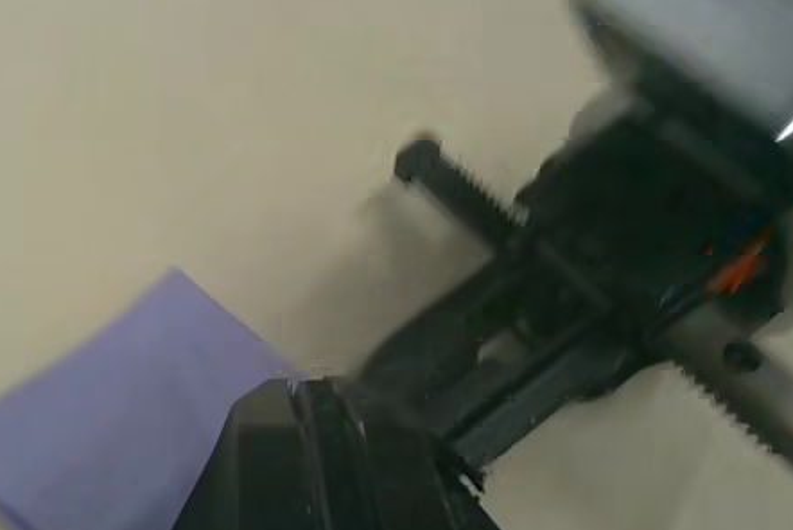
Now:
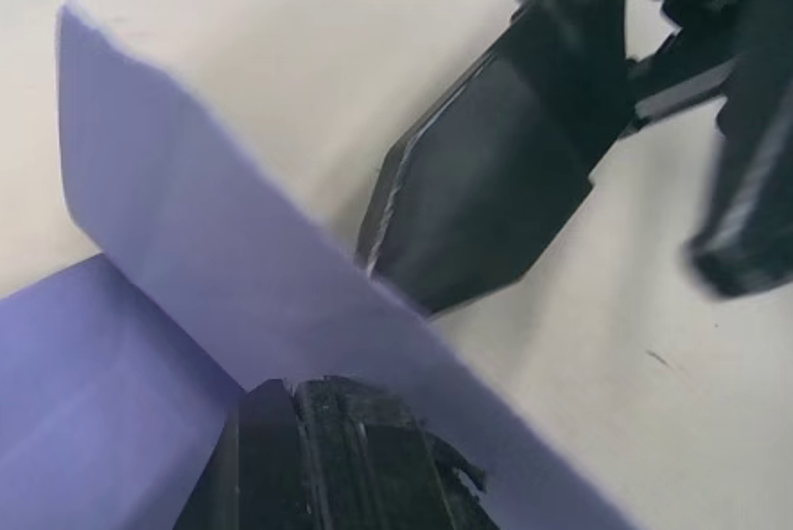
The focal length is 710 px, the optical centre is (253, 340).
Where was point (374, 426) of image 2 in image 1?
on the gripper
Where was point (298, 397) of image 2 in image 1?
on the gripper
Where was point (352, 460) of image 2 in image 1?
on the gripper
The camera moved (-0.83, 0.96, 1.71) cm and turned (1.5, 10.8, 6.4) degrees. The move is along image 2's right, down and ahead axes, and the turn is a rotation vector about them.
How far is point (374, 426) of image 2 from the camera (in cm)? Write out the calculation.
Same point in image 1: it moves with the camera, so can't triangulate
Depth ≈ 7.2 cm
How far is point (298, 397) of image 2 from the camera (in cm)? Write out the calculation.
Same point in image 1: it moves with the camera, so can't triangulate
Depth ≈ 7.7 cm
